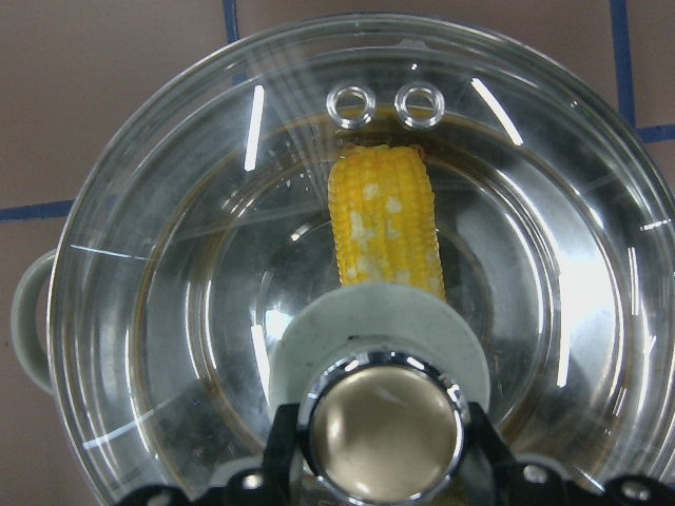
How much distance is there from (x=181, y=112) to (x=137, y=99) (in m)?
0.16

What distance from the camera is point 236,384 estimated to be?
0.880 feet

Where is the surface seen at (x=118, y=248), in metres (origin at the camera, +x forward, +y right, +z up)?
(0.190, -0.085, 0.002)

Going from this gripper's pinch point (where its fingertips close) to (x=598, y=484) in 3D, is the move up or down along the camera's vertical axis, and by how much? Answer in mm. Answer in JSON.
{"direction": "down", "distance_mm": 38}

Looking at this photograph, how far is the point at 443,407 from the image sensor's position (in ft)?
0.40

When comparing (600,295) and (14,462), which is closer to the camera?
(600,295)

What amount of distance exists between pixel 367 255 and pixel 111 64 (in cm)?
21.6

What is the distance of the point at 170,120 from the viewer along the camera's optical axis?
0.18 meters

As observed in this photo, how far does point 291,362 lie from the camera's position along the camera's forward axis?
0.489ft

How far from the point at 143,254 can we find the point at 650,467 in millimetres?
219

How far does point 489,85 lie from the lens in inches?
7.39

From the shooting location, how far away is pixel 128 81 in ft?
1.02

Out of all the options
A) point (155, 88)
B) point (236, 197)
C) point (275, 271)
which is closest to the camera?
point (236, 197)

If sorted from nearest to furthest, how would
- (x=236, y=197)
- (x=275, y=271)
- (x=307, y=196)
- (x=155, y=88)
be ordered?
(x=236, y=197) < (x=307, y=196) < (x=275, y=271) < (x=155, y=88)

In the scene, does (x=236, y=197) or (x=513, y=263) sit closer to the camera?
(x=236, y=197)

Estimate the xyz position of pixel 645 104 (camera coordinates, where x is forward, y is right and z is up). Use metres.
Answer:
(0.304, 0.191, 0.093)

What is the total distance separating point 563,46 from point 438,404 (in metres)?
0.27

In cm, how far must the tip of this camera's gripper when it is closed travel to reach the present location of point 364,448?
3.8

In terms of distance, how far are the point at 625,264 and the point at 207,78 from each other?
0.582 feet

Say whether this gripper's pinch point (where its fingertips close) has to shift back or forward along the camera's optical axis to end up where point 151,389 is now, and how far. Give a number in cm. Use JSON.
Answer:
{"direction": "forward", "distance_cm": 4.9}

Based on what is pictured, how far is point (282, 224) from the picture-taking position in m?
0.27

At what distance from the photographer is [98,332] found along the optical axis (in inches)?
7.75

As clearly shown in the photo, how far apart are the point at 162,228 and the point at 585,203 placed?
171 mm

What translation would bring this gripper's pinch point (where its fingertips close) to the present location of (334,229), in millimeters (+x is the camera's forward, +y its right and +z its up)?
(81, -14, 69)

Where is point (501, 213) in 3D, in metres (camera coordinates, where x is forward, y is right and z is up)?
(0.253, 0.084, 0.020)

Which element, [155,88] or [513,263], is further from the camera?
[155,88]

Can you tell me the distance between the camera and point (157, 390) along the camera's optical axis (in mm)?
210
